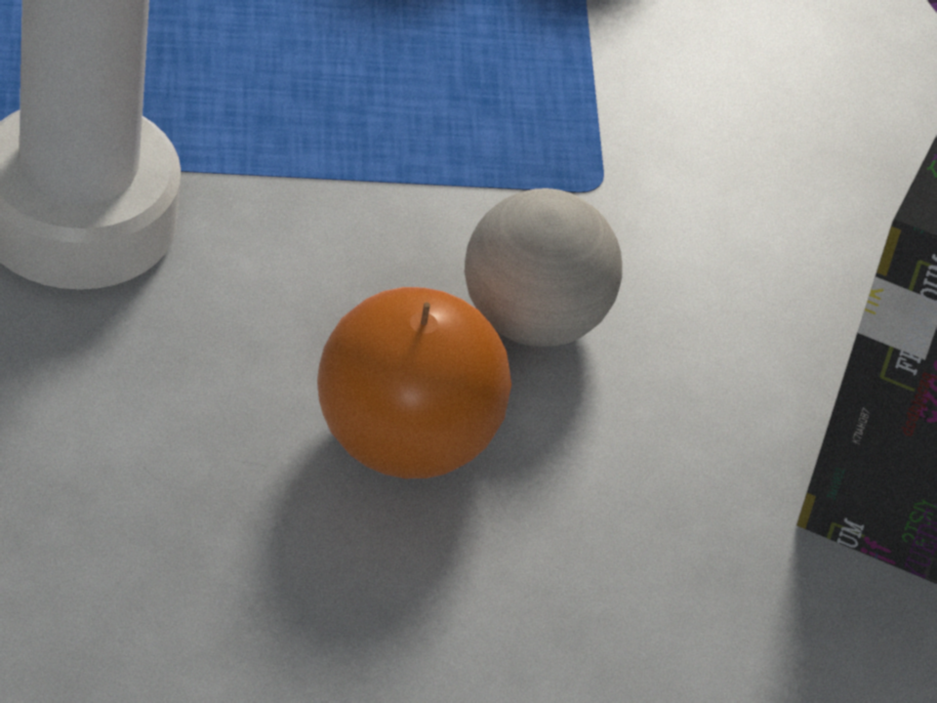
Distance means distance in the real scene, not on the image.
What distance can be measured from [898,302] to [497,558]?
0.615ft

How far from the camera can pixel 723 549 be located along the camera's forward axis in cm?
121.6

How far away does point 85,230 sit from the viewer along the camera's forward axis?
1.24 metres

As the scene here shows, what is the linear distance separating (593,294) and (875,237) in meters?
0.16

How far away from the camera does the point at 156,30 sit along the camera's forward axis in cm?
137.1

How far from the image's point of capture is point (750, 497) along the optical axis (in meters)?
1.24

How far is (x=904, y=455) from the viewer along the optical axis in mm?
1177

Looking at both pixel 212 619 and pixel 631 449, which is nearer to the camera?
pixel 212 619

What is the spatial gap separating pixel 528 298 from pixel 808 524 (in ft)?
0.46

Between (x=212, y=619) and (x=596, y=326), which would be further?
(x=596, y=326)

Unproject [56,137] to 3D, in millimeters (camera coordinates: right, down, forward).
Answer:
(-160, -83, 1222)

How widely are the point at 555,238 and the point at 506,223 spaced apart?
0.02m

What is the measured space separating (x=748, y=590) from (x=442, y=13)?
1.092ft

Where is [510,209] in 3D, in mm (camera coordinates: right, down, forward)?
(17, -56, 1243)

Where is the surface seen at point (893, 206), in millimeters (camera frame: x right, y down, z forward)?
(183, -62, 1354)

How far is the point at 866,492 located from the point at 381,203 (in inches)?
9.87

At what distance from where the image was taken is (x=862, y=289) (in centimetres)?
131.9

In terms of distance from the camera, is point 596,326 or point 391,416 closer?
point 391,416

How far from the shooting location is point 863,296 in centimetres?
131.6

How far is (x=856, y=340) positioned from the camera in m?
1.15

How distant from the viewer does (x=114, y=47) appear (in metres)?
1.19
